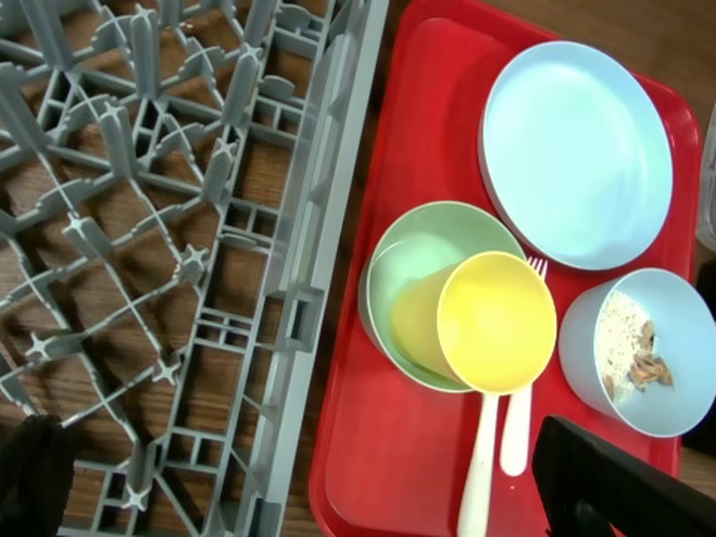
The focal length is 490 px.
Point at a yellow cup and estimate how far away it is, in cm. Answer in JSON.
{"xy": [473, 319], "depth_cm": 32.0}
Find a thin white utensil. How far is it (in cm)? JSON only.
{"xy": [513, 457], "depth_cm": 34.5}
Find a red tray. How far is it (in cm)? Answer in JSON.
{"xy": [397, 427], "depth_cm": 33.2}
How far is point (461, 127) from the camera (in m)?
0.373
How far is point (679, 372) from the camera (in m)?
0.373
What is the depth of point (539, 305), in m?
0.276
